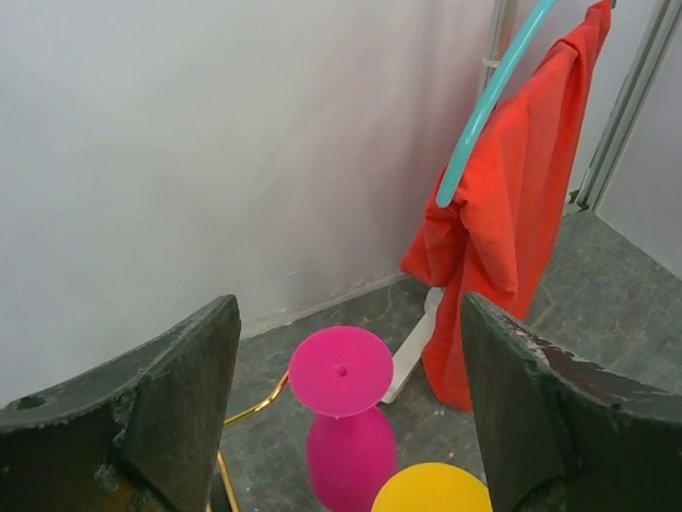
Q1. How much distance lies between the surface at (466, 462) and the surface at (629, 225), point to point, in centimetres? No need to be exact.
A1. 55 cm

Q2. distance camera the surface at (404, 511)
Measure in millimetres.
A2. Roughly 281 mm.

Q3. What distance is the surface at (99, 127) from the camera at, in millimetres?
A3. I'd estimate 431 mm.

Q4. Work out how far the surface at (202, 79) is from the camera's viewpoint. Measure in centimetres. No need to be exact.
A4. Roughly 44 cm.

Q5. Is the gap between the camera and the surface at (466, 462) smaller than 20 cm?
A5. Nope

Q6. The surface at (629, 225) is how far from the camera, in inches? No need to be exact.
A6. Maybe 33 in.

